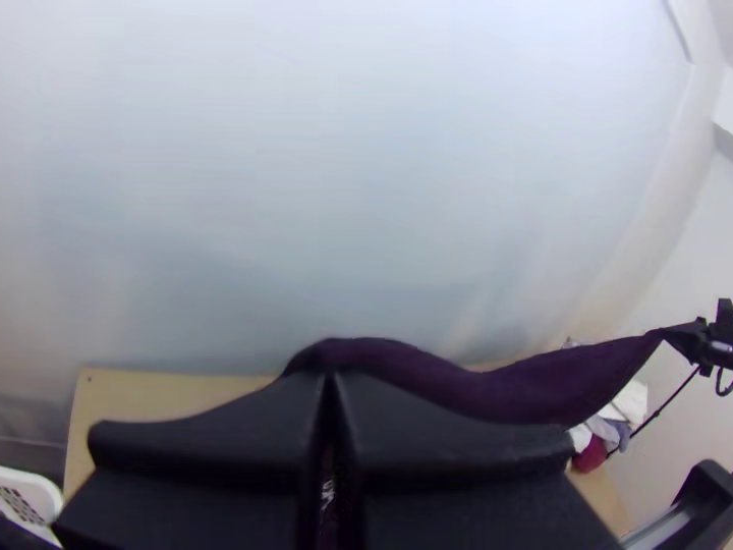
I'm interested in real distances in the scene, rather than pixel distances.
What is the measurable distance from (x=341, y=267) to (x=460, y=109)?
32.6cm

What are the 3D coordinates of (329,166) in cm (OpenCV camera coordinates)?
(-5.0, -15.1, 47.1)

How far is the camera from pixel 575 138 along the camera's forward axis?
62.6 cm

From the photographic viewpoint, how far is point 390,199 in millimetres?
545

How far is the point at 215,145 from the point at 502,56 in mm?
456

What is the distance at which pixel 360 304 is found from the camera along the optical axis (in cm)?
66.3

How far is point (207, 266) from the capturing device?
0.48 m

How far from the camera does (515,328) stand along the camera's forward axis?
993mm

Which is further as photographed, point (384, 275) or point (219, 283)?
point (384, 275)

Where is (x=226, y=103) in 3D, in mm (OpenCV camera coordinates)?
(-163, -208, 362)

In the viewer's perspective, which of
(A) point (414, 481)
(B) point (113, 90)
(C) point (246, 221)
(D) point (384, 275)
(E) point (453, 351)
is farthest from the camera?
(E) point (453, 351)

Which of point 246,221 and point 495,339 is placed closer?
point 246,221

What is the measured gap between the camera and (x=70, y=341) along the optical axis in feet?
1.45

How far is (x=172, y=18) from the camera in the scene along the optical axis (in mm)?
268

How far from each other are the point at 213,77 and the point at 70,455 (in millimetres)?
578

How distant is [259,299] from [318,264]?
4.53 inches

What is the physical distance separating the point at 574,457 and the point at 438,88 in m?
0.87

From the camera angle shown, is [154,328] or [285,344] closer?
[154,328]

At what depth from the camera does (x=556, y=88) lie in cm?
52.8

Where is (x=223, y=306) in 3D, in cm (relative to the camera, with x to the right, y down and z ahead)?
(-23.3, 5.1, 53.9)

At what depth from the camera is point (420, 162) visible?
0.53 meters

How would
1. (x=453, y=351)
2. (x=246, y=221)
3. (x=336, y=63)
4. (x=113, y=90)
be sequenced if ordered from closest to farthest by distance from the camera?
(x=113, y=90) → (x=336, y=63) → (x=246, y=221) → (x=453, y=351)

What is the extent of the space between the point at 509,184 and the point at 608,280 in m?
0.86
